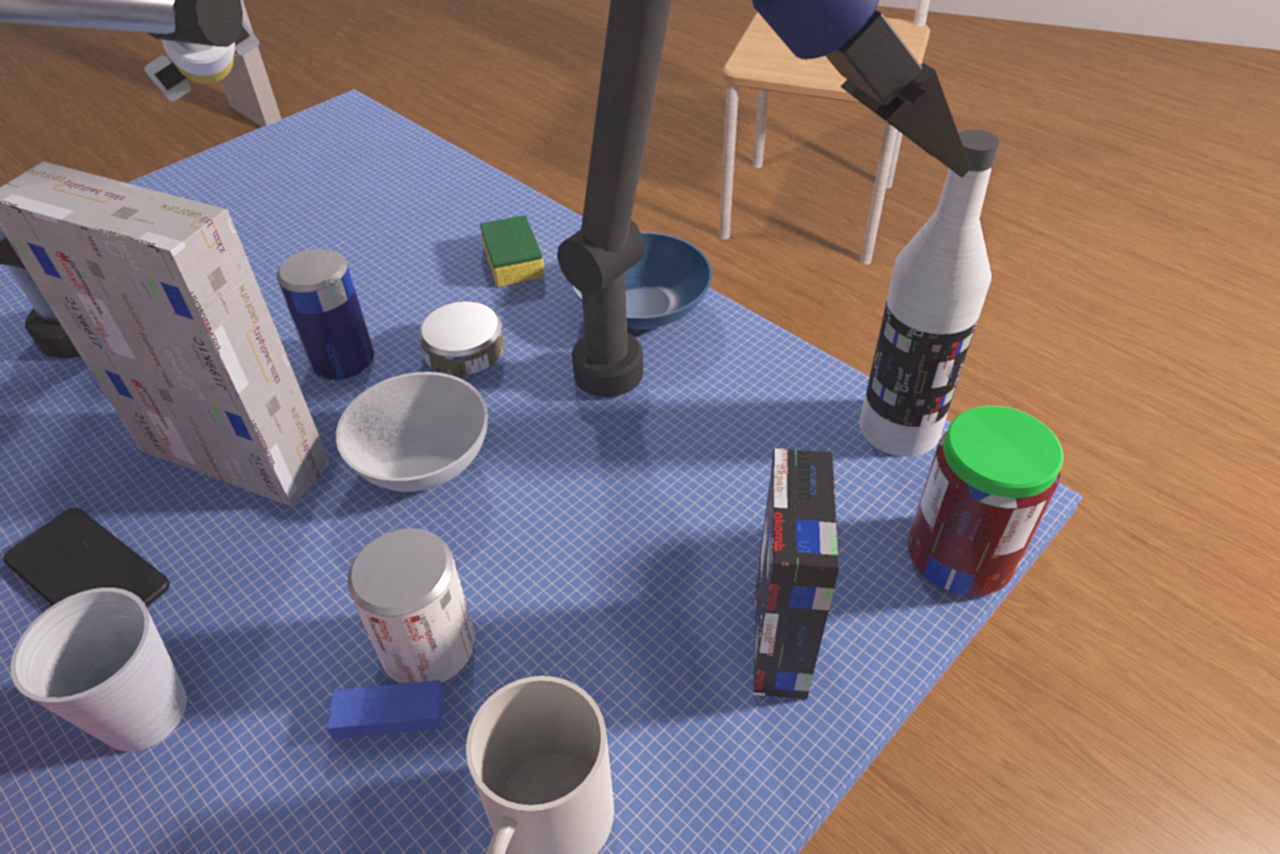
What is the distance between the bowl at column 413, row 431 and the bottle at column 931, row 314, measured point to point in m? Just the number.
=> 0.484
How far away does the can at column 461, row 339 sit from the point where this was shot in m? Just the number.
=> 0.920
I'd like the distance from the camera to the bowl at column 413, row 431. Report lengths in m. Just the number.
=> 0.873
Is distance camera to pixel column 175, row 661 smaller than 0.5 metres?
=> No
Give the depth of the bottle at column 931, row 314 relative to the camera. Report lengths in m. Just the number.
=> 0.726
